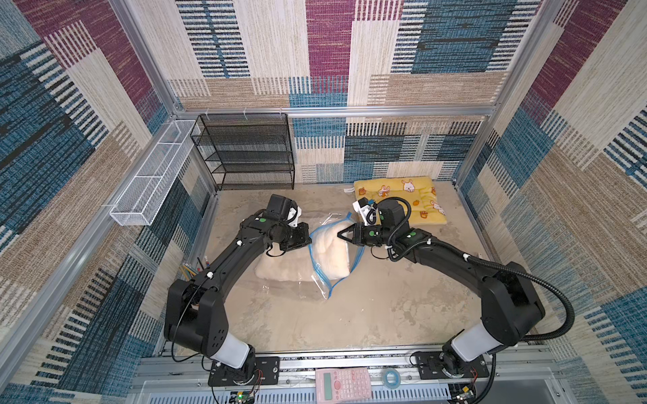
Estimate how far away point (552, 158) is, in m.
0.741
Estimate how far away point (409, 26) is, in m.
0.757
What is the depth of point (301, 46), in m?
0.791
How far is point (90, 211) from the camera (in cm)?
61.5
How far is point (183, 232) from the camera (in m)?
1.009
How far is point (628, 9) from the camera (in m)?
0.546
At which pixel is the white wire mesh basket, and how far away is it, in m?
(142, 200), 0.719 m
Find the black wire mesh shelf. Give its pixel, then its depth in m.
(242, 152), 1.108 m
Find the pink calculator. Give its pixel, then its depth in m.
(332, 385), 0.715 m
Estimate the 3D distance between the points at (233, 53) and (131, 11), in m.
0.275
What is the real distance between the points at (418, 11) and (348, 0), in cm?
20.3
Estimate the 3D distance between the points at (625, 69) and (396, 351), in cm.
89.7
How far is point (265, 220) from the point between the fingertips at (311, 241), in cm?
26.0
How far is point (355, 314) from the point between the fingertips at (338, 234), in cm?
27.8
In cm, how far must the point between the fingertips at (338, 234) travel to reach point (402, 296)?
32.4
